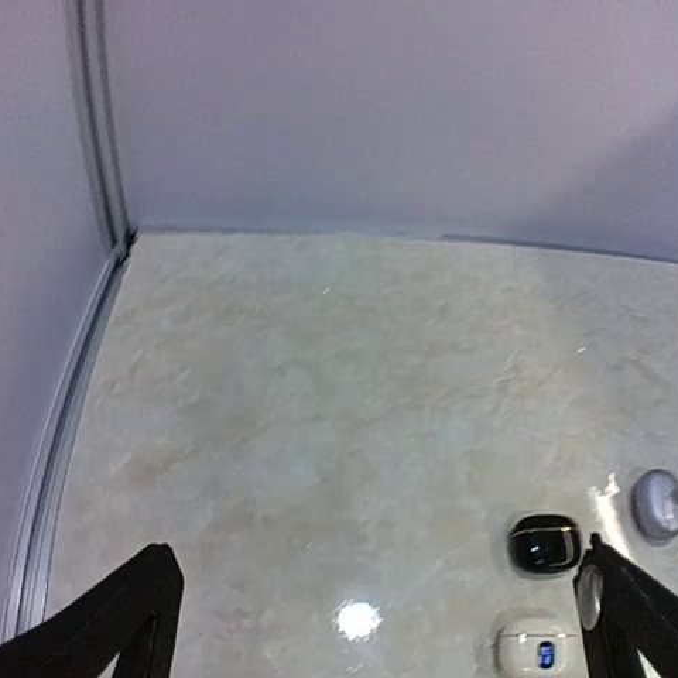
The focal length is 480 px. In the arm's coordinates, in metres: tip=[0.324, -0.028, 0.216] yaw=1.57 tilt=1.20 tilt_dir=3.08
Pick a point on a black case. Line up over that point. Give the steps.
Black case: at (545, 544)
Going straight down, the gripper lands at: (321, 658)
Offset right in the picture ≈ 0.153 m
Offset up in the picture ≈ 0.076 m
Picture right, in the arm's axes = (cos(yaw), sin(yaw)) = (cos(1.57), sin(1.57)) = (0.001, 1.000)
Picture up, in the arm's axes = (-sin(yaw), cos(yaw)) = (-1.000, 0.001)
Move = offset right * picture right + offset up * picture up = 0.153 * (0.001, 1.000) + 0.076 * (-1.000, 0.001) = (-0.076, 0.153) m
Target = tip + move = (0.324, -0.028) + (-0.076, 0.153) = (0.248, 0.125) m
Distance to move = sqrt((-0.076)^2 + 0.153^2) = 0.171 m
Lined up before moving (within 0.02 m)? 0.171 >= 0.02, so no
